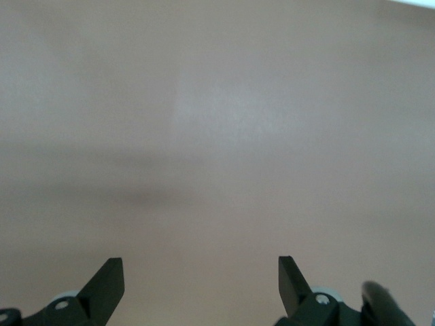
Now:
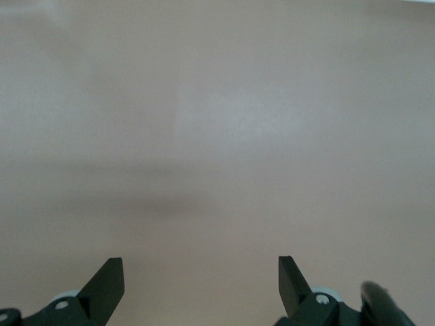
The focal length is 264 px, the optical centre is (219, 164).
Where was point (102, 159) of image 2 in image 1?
[91, 150]
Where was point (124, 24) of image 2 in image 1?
[122, 5]
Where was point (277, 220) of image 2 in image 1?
[272, 223]
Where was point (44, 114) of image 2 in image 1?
[28, 97]
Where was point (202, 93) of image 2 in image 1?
[202, 86]
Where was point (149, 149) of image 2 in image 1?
[142, 142]
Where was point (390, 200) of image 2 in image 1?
[385, 208]
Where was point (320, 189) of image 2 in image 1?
[317, 194]
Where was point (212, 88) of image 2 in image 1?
[213, 82]
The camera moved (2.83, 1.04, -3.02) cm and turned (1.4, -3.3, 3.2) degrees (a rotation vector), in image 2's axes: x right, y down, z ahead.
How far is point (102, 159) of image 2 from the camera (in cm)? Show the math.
Match in image 1: (91, 150)
Lens distortion: small
Corrected for the turn = (91, 150) rotated by (-1.4, 3.3, -3.2) degrees = (109, 163)
Shift in x = 109 - 102 = 7 px, too small to triangulate
Estimated depth ≈ 62.0 cm
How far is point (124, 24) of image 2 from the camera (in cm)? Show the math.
Match in image 1: (122, 5)
Lens distortion: small
Corrected for the turn = (122, 5) rotated by (-1.4, 3.3, -3.2) degrees = (132, 22)
Shift in x = 132 - 124 = 8 px, too small to triangulate
Estimated depth ≈ 60.0 cm
